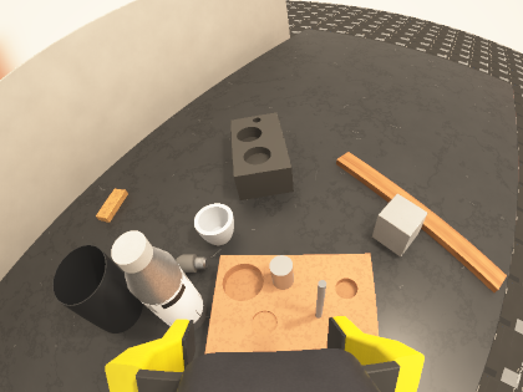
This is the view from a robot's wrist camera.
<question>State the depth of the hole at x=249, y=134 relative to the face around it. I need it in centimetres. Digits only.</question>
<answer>1.8</answer>
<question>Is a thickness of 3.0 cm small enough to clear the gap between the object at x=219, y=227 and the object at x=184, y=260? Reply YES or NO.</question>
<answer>NO</answer>
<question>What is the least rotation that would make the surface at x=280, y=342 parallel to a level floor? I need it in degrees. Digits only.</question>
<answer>0</answer>
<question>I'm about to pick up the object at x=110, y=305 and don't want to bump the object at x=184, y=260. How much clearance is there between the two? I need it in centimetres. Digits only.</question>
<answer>5.3</answer>
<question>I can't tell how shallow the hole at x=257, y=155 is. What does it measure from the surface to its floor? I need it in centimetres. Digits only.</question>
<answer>1.2</answer>
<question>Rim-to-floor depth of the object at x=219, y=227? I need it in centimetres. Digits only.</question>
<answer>3.0</answer>
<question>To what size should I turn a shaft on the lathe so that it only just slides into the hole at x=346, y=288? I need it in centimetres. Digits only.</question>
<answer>2.1</answer>
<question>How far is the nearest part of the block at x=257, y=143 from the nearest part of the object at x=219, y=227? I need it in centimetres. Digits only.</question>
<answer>3.5</answer>
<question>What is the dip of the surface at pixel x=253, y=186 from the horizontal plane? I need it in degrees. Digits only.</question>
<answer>90</answer>
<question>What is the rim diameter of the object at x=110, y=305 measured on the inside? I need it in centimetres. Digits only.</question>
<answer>6.8</answer>
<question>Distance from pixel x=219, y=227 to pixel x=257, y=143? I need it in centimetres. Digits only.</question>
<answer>12.3</answer>
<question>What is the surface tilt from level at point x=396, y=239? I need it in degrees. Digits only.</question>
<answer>90</answer>
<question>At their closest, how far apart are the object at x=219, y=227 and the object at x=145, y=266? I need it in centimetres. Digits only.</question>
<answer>5.8</answer>
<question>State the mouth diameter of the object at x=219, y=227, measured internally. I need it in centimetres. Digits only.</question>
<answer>3.6</answer>
